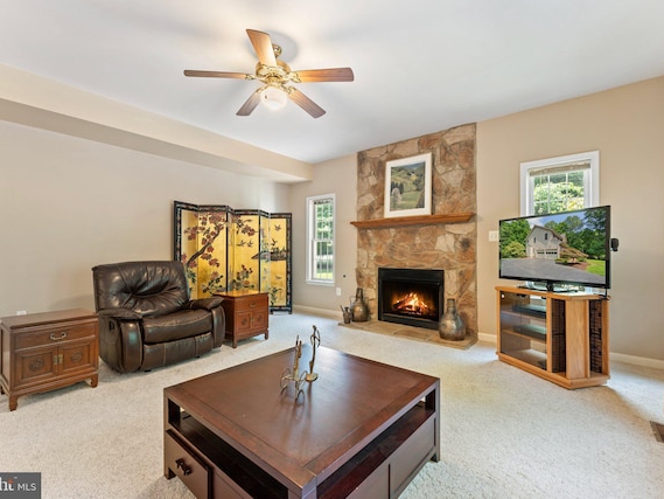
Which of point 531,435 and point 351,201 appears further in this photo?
point 351,201

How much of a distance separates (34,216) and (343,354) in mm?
3601

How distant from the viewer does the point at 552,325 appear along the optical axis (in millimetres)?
2709

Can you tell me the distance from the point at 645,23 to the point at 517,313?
2.47 m

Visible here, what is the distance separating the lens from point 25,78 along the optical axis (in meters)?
2.70

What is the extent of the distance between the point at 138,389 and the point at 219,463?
1.68 meters

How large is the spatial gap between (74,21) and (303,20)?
160 cm

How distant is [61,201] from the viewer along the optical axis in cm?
345

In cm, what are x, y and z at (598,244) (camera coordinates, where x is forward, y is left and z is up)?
(250, -217, 4)

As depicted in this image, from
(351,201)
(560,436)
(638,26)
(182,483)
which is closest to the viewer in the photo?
(182,483)

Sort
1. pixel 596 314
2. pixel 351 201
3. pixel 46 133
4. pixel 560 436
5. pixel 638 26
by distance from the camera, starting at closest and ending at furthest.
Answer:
pixel 560 436, pixel 638 26, pixel 596 314, pixel 46 133, pixel 351 201

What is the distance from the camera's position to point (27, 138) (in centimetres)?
322

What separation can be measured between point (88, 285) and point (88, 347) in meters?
1.43

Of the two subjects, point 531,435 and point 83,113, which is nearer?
point 531,435

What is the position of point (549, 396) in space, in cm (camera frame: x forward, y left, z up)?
(239, -169, -114)

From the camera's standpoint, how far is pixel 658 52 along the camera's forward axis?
8.21ft

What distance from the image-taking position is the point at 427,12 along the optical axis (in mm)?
2066

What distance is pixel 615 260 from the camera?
121 inches

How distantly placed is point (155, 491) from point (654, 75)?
4898 millimetres

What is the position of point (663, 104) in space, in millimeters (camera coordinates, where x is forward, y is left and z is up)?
(2845, -3083, 1346)

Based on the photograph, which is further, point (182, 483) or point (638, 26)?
point (638, 26)

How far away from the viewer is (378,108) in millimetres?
3483

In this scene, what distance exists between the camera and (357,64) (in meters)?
2.66
